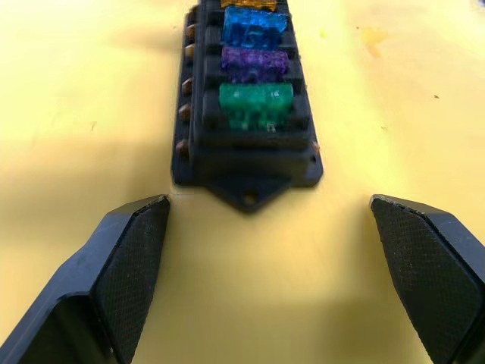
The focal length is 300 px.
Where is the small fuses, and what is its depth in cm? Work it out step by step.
Pixel: (255, 105)
Edge pixels: (221, 108), (291, 107)
Apparent span = sqrt((291 - 221)^2 + (108 - 107)^2) = 70 px
True span: about 2.1 cm
Distance from the camera = focal length * true span / apparent span = 300 * 2.1 / 70 = 9.0 cm
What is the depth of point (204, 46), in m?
0.109
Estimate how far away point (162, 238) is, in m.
0.096
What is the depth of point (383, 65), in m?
0.153
